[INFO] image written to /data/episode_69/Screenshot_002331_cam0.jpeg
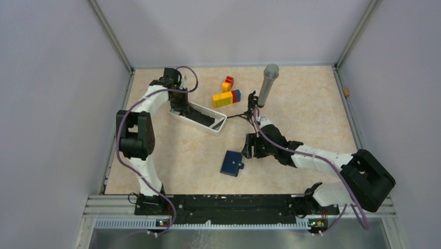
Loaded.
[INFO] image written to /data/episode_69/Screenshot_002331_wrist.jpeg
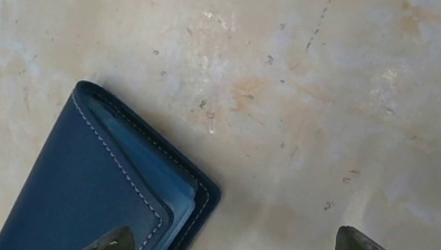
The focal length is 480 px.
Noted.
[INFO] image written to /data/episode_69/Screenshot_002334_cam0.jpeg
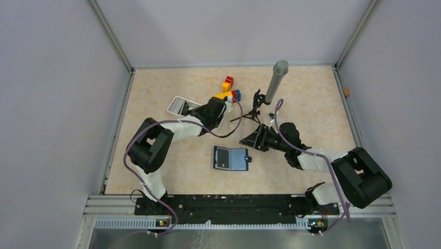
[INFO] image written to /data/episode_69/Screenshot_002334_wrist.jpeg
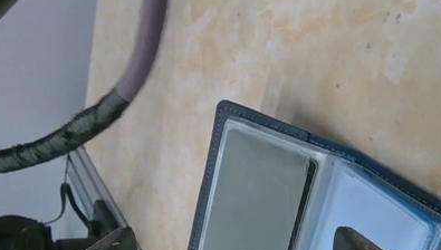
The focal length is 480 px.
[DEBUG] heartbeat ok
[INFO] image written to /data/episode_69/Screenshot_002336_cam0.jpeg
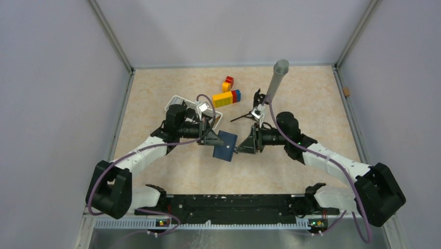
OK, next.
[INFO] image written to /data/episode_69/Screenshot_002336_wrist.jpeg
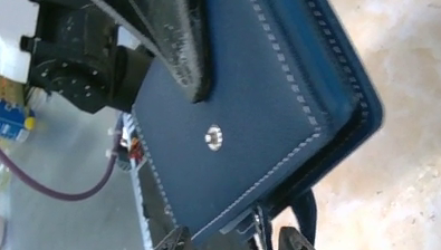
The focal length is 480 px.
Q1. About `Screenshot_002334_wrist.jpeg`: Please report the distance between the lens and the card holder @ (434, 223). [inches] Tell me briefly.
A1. 6.8 inches or so.

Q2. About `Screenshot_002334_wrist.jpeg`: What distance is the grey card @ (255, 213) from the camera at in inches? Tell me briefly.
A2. It's roughly 10.1 inches from the lens.

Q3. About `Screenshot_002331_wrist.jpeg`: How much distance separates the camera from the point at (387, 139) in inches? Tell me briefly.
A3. Somewhere near 6.2 inches.

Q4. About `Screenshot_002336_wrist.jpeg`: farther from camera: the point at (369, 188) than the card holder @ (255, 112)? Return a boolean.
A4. true

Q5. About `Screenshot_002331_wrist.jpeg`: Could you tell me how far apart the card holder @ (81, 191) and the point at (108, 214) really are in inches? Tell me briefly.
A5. 0.7 inches or so.

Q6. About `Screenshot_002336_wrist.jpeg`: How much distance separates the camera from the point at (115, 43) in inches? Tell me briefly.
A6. 18.3 inches from the camera.

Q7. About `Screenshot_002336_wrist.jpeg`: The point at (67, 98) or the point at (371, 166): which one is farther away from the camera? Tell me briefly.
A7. Looks like the point at (67, 98).

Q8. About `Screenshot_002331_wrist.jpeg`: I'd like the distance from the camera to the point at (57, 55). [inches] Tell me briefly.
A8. Estimated at 8.6 inches.

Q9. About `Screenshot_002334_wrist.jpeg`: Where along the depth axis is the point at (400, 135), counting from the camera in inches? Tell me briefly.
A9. Looks like 8.1 inches.

